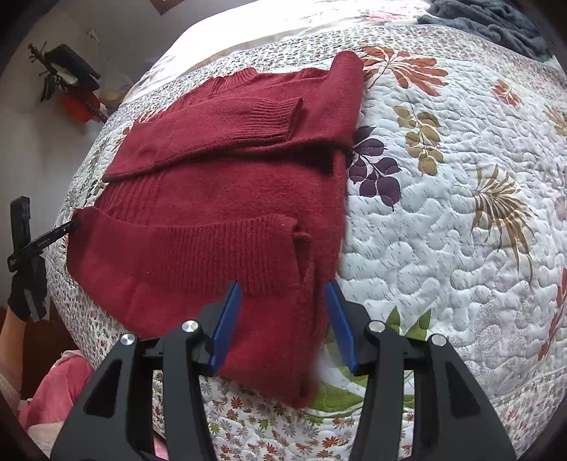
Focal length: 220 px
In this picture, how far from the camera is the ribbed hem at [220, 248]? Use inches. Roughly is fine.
Roughly 8 inches.
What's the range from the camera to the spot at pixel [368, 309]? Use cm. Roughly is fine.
Roughly 14 centimeters.
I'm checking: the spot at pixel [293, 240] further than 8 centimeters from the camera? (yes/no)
Yes.
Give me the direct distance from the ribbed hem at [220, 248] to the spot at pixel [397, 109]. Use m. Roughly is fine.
Roughly 0.24 meters.
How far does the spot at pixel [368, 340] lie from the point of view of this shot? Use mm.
Roughly 71 millimeters.
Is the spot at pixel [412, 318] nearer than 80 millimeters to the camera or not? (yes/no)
No.
